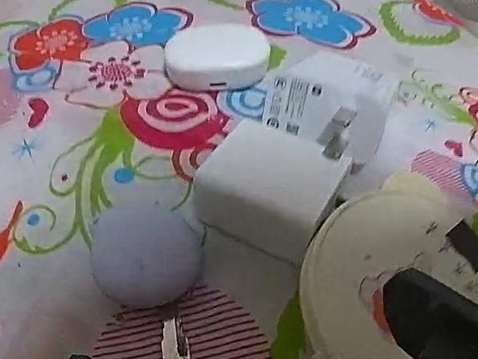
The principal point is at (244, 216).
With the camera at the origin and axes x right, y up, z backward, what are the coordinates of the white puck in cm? (-1.7, 8.6, -21.2)
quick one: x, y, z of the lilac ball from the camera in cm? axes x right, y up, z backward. (-3.5, -0.6, -15.0)
